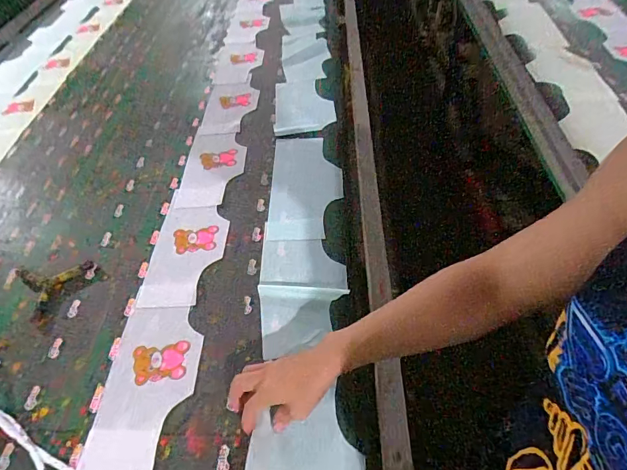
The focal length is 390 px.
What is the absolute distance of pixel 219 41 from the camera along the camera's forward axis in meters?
1.202

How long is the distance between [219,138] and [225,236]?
30.0cm

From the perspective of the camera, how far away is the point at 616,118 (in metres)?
0.983

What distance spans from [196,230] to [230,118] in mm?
352

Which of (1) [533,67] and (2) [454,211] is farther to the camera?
(2) [454,211]

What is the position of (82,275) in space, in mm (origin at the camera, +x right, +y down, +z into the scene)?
(-418, 73, 705)

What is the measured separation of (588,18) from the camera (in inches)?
45.08

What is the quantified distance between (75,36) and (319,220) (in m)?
1.161

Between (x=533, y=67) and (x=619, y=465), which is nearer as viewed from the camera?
(x=619, y=465)

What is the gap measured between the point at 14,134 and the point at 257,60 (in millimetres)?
668

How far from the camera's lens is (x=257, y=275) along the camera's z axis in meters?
0.690

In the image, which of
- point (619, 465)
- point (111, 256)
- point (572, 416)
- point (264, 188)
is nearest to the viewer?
point (619, 465)

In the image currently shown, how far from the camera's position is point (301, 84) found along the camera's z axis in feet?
3.357

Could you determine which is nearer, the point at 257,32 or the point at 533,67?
the point at 533,67

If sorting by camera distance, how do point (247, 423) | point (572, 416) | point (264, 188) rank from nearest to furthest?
point (572, 416)
point (247, 423)
point (264, 188)

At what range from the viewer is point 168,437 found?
0.539 meters

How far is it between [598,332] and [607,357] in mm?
18

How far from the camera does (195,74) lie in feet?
3.419

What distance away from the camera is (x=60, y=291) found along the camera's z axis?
69.0cm

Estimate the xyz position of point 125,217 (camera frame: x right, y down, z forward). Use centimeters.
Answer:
(-38.5, -3.6, 79.6)

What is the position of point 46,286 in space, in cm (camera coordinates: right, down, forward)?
(-47.8, 9.2, 69.5)

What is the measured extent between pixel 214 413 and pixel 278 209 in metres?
0.384

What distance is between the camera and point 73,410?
0.569m
